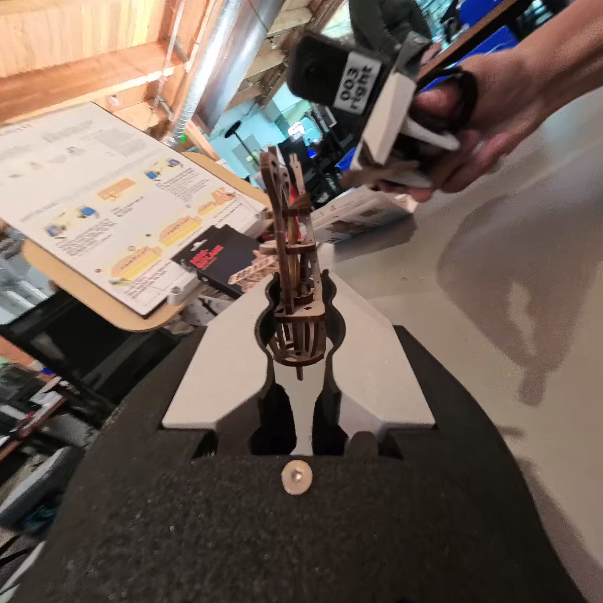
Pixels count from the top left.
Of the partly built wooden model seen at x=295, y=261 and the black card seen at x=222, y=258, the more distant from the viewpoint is the black card.
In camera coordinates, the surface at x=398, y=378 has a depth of 0.075 m.
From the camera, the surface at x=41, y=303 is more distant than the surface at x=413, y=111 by 0.974 m.
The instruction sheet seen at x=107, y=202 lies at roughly 0.408 m from the camera.
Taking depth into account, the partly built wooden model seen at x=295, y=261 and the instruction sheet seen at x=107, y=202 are 0.440 m apart.
